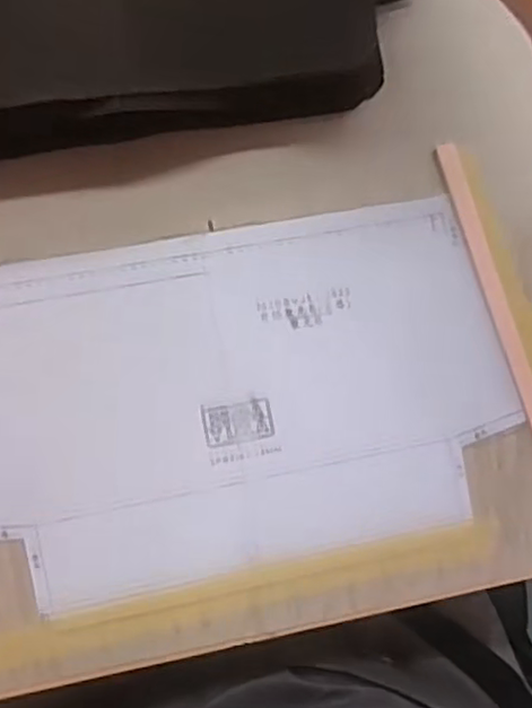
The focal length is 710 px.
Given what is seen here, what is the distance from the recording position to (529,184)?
0.369 m

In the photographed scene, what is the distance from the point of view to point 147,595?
13.40 inches

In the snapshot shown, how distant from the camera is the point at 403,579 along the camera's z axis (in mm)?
359

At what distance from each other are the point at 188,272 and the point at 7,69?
11.4cm

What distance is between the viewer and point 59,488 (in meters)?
0.340

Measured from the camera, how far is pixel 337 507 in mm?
354

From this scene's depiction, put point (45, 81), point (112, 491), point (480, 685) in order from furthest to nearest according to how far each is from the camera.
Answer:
point (480, 685) > point (112, 491) > point (45, 81)

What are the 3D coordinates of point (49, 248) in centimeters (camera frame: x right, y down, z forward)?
(-10.3, -5.0, 34.5)

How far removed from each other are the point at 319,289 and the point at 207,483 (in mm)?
110

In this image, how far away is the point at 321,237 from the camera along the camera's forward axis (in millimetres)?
356

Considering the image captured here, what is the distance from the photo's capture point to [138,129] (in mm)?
327

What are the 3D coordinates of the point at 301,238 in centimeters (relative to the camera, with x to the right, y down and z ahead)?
(1.8, -5.7, 35.5)

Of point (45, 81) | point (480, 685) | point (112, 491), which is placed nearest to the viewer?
point (45, 81)

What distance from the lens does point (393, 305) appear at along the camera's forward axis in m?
0.360

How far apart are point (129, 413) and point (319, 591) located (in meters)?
0.129

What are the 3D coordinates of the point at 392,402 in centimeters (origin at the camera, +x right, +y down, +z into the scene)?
(6.4, 2.5, 35.9)

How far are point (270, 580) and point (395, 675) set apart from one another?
0.149m

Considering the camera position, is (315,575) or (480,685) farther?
(480,685)

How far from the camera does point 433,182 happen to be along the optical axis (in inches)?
14.34

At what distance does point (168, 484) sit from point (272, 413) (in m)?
0.061

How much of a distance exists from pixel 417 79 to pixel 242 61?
0.322ft

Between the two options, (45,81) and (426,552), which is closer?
(45,81)

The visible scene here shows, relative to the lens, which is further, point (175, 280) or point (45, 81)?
point (175, 280)
